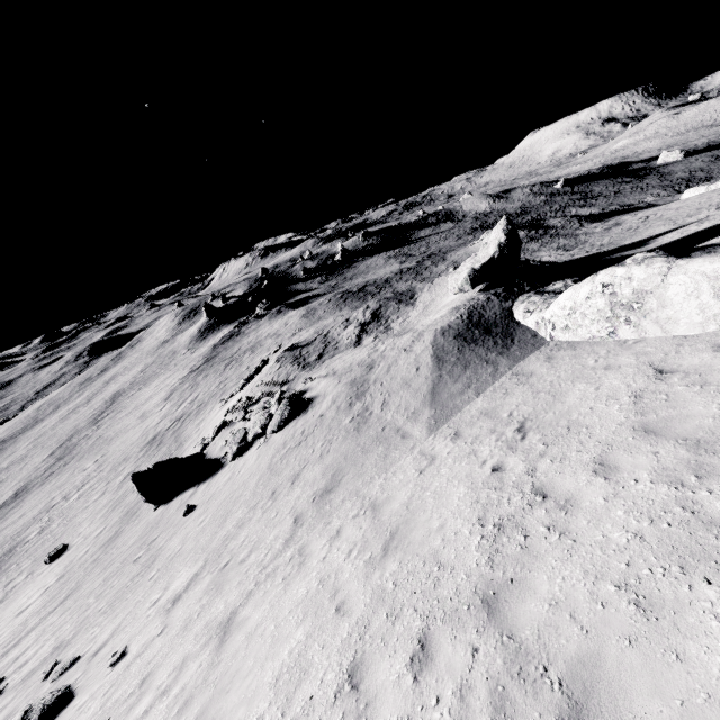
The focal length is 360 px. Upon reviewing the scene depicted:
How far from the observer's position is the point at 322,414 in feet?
52.3

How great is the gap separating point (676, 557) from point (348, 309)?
41231mm

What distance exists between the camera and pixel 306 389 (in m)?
19.2

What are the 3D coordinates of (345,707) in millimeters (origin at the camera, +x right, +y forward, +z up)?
(-186, 4773, -4602)

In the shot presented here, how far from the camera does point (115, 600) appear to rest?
13.0 metres

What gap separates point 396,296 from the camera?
31.3 meters

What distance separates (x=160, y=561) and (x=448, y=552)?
12.3 metres

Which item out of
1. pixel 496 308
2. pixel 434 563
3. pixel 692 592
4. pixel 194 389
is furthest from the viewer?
pixel 194 389

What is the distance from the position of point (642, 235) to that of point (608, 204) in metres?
55.5

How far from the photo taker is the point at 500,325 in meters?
14.6

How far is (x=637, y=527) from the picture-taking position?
480cm

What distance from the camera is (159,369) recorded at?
2542 inches

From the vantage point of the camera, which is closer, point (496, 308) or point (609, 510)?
point (609, 510)

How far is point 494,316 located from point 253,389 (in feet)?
55.4

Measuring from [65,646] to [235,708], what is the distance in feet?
35.0

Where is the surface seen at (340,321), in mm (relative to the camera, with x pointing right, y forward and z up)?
(-1827, 33406, 3602)

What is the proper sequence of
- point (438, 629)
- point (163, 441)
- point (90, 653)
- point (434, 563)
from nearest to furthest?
point (438, 629) → point (434, 563) → point (90, 653) → point (163, 441)

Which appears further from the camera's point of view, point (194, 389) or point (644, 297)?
point (194, 389)

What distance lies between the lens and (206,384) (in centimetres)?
4216

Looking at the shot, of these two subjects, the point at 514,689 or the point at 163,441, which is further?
the point at 163,441

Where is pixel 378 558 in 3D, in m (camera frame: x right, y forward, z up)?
(0.37, 7.19, -3.96)

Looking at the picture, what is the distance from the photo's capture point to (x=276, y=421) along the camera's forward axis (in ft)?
56.6

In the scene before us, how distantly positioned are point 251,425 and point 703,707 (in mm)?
18191
